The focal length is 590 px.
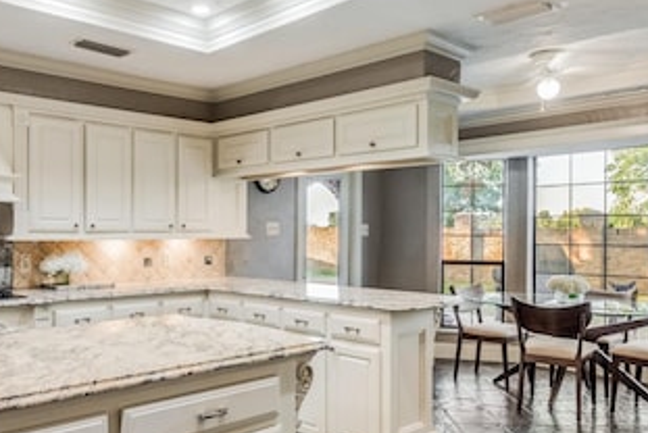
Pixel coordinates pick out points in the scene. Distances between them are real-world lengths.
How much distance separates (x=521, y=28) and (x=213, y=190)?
2696 mm

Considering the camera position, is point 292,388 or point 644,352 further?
point 644,352

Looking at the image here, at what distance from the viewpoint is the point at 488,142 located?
621 cm

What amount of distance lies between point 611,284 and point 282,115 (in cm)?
377

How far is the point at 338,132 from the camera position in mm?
4099

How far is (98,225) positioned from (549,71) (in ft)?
11.9

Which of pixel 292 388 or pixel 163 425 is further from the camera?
pixel 292 388

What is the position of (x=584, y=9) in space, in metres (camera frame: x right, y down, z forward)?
(1.33, -1.07, 3.27)

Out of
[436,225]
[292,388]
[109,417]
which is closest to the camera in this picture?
[109,417]

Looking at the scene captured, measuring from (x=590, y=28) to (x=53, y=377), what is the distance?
339 centimetres

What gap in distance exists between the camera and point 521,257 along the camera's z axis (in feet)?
21.3

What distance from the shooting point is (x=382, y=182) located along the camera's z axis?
6.90m

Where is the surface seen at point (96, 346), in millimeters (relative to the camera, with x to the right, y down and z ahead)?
(-745, 426, 1847)

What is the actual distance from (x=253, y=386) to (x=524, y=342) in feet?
11.3

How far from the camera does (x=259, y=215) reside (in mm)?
5426

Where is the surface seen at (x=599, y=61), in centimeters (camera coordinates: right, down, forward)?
(214, -121, 496)

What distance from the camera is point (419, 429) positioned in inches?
139

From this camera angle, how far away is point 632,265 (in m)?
6.01

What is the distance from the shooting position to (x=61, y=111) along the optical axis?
4078 mm

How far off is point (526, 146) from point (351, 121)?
8.69 feet

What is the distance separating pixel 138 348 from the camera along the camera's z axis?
1.82 metres

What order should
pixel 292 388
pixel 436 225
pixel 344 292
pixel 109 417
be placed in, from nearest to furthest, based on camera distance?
pixel 109 417 < pixel 292 388 < pixel 344 292 < pixel 436 225

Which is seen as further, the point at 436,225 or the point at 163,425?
the point at 436,225
